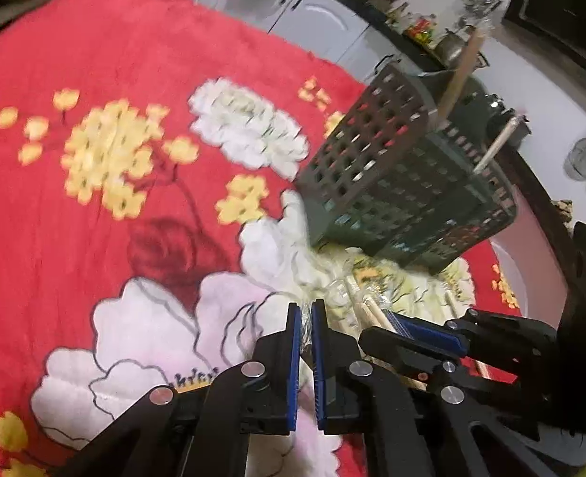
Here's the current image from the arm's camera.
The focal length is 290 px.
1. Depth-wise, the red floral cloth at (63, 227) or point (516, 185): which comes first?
The red floral cloth at (63, 227) is closest.
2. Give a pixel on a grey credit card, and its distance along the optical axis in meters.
There isn't a grey credit card in this view.
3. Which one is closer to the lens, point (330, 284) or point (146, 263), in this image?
Point (146, 263) is closest.
